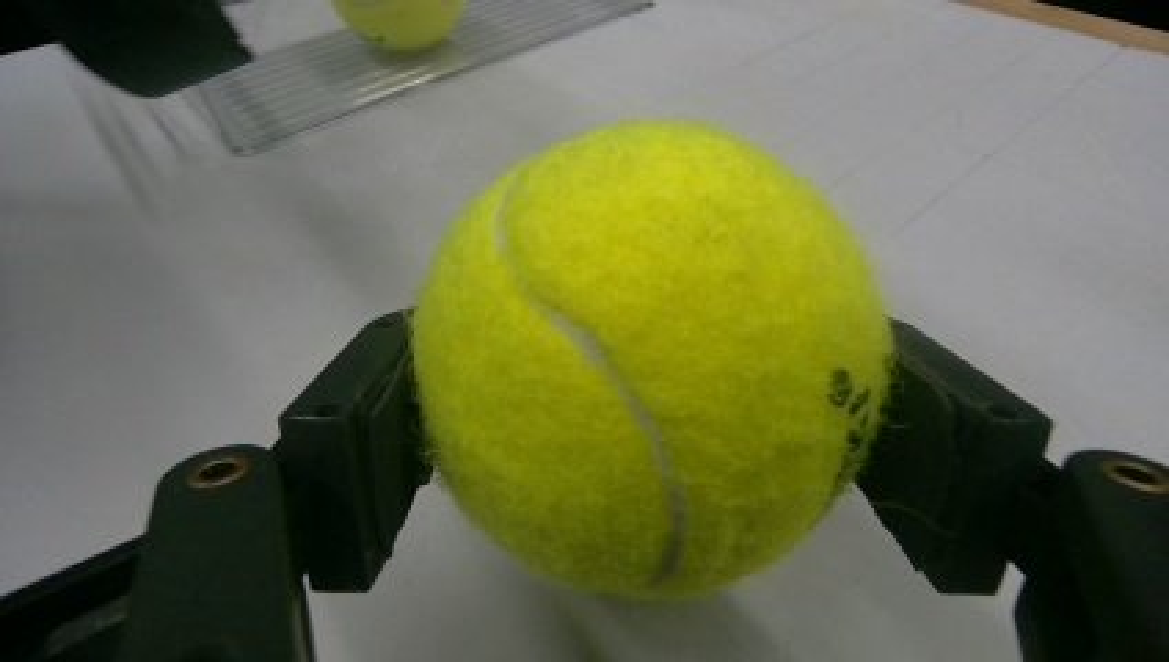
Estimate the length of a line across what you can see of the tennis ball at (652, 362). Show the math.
True span ≈ 5.7 cm
Edges: (473, 201), (819, 513)
Apparent span = √((819 - 473)² + (513 - 201)²) = 466 px
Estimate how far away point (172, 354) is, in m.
0.171
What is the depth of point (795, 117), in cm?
25.6
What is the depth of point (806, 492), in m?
0.070
